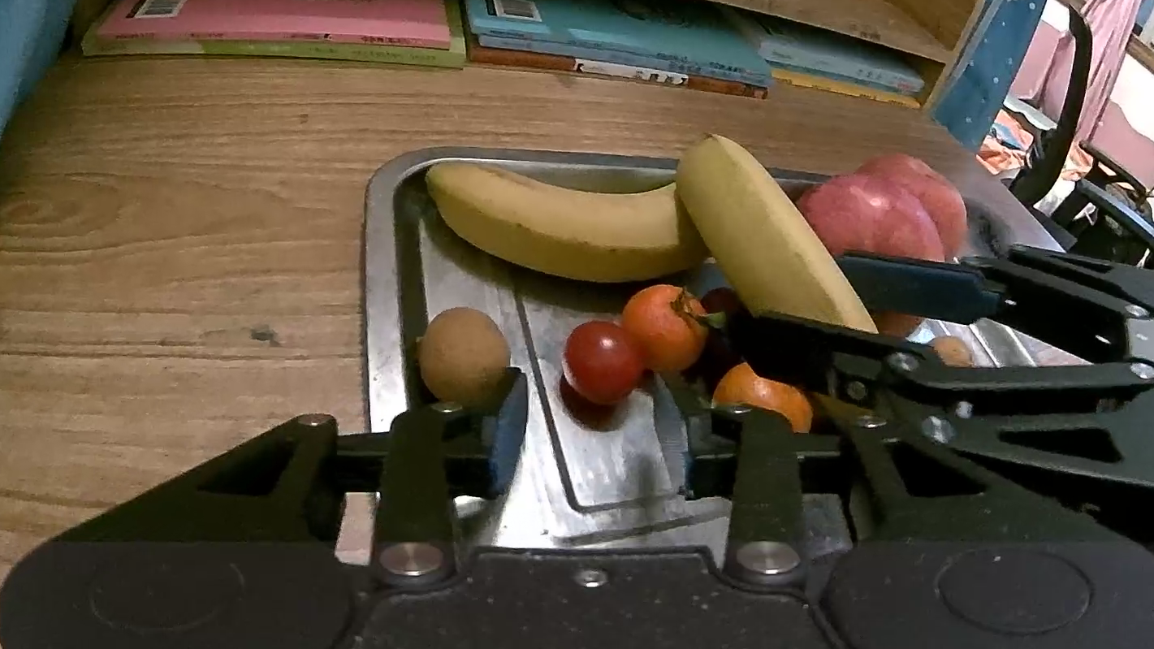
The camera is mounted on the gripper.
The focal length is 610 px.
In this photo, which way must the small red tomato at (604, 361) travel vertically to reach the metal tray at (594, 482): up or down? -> Down.
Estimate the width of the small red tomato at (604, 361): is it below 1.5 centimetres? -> No.
